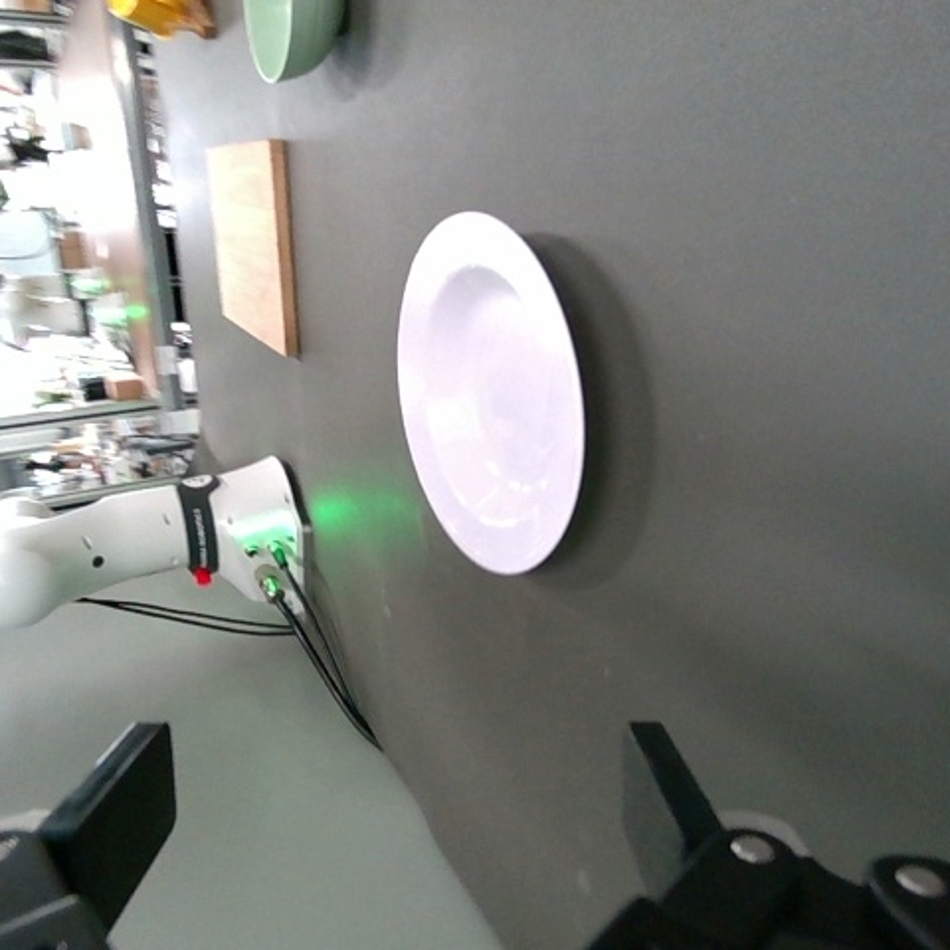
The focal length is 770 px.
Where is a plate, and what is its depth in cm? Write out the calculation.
Position in the image: (489, 392)
Edge pixels: (468, 212), (513, 575)
Span in the image = √((513 - 468)² + (575 - 212)²) = 366 px
True span ≈ 21.5 cm
Depth = focal length · true span / span in the image = 770 · 21.5 / 366 = 45.2 cm
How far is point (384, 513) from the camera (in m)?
0.737
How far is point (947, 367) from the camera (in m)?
0.252
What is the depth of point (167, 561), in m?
0.960
